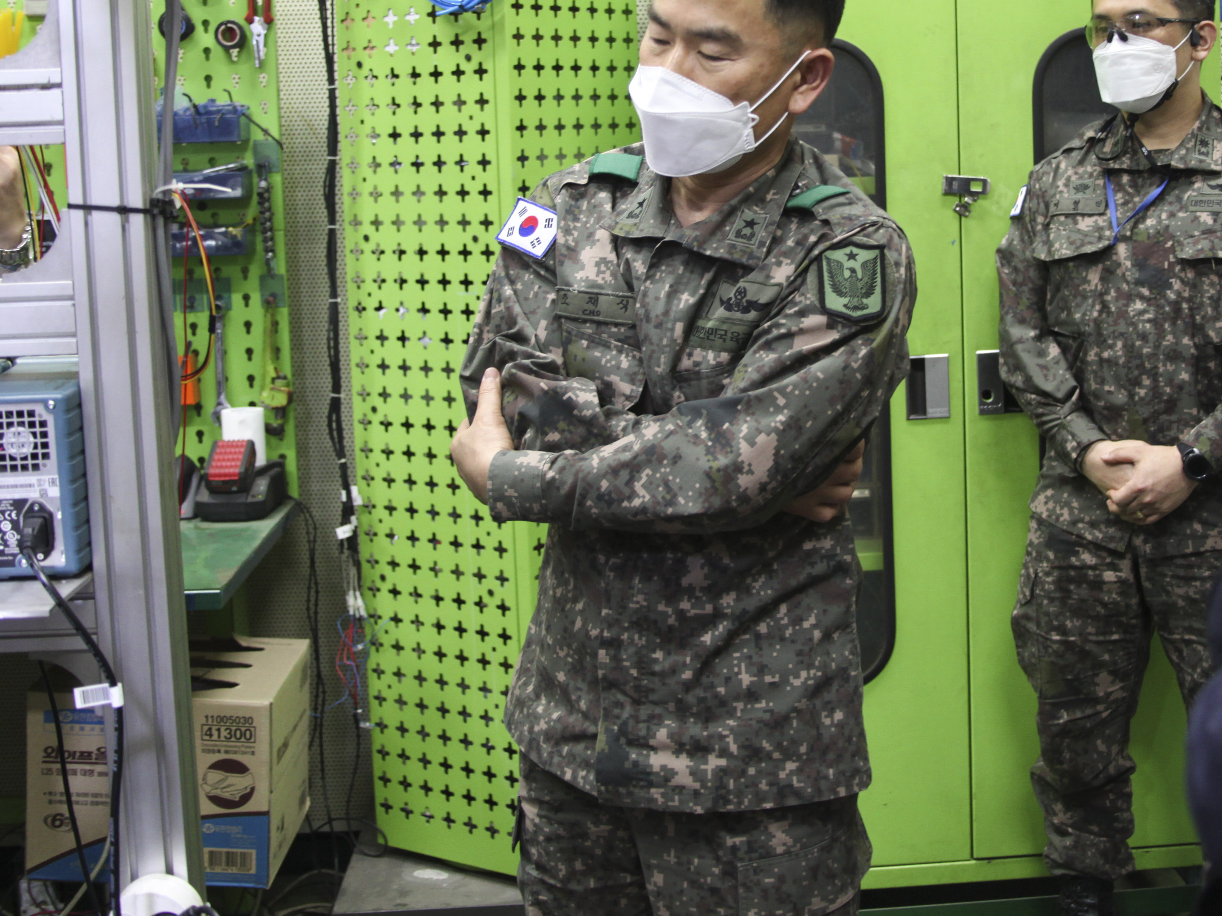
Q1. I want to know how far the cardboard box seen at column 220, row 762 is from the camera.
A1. 2.02 metres.

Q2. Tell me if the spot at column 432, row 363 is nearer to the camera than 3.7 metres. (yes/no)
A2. Yes.

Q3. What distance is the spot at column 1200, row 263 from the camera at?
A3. 2.05 metres.

